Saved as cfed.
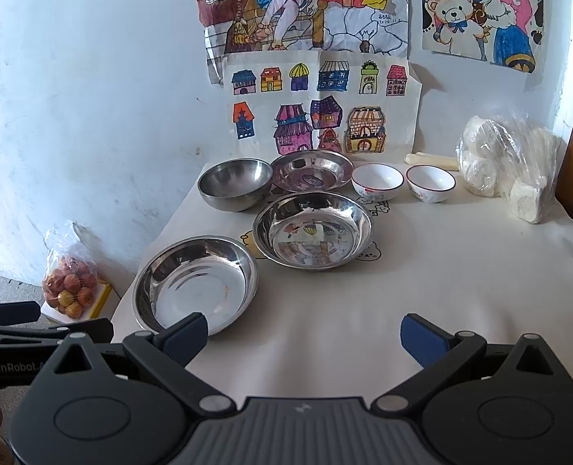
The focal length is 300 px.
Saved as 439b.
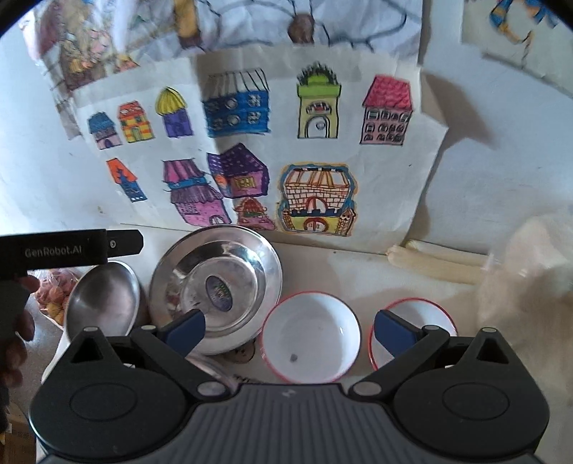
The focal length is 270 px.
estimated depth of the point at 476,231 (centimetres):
23.9
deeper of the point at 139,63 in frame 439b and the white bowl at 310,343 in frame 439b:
white bowl at 310,343 in frame 439b
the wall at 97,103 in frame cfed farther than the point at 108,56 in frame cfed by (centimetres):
7.8
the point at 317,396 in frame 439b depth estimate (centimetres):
5.4
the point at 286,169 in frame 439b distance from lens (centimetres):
23.4
